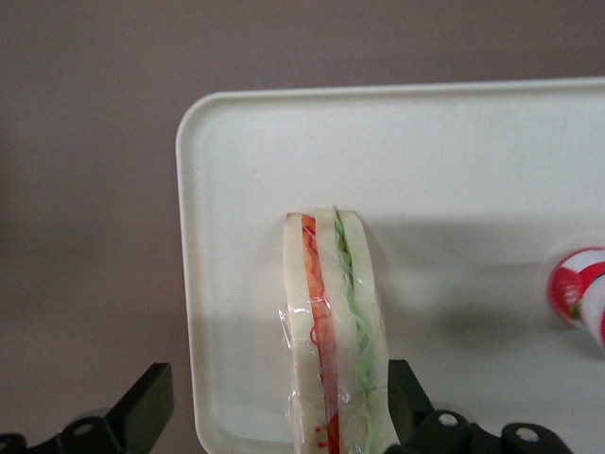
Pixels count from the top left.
After a 6 in push forward along its pointing axis, is the end effector still shy of the tray seen at <454, 170>?
1) No
2) Yes
1) No
In image terms, is the tray seen at <454, 170> left of the end effector?
1) Yes
2) No
2) No
Work out how far the gripper fingertips are from the sandwich seen at <330, 323>.
1) 2.2 in
2) 0.7 in
3) 1.2 in
3) 1.2 in
